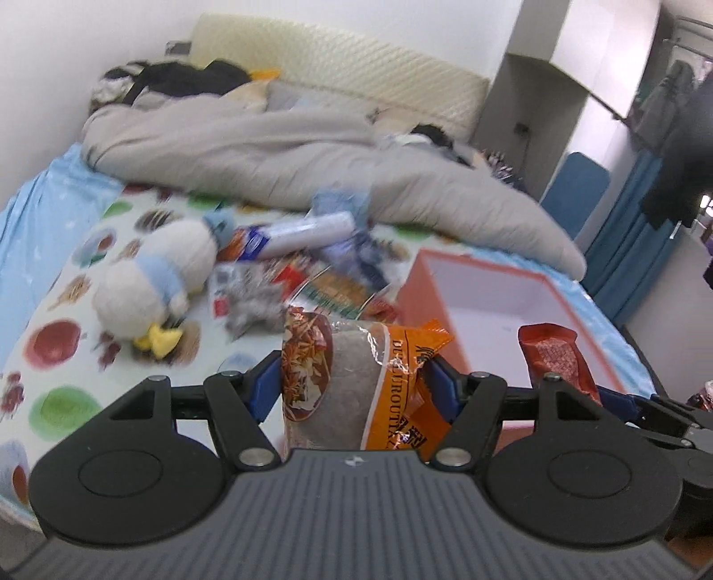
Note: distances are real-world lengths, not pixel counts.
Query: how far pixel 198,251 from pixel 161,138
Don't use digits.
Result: four hundred fifty-five millimetres
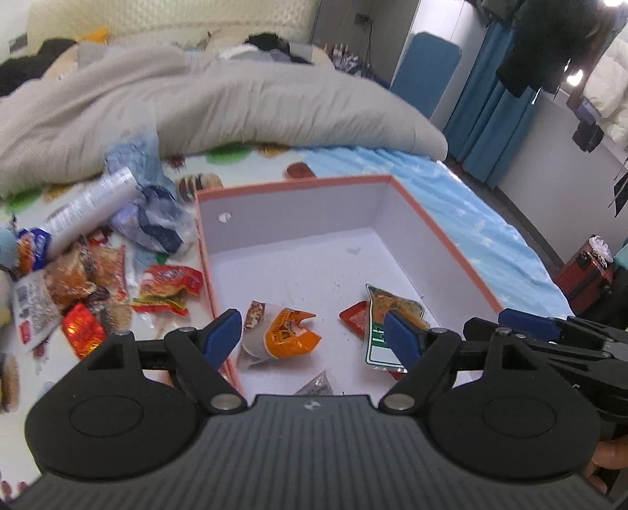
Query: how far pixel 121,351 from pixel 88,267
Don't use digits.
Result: three hundred fifty-nine millimetres
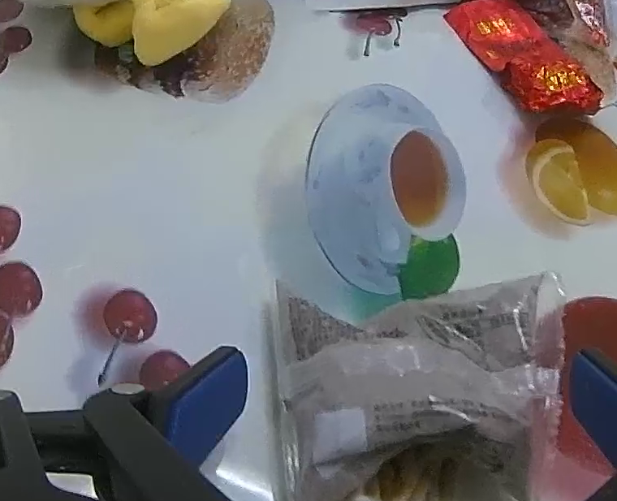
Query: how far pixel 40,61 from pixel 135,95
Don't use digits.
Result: fifty-three millimetres
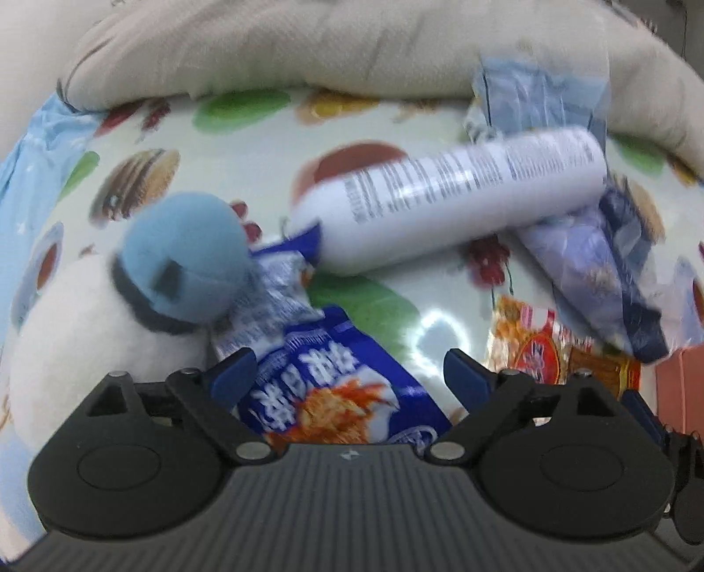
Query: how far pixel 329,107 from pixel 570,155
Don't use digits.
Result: two hundred thirty-two millimetres
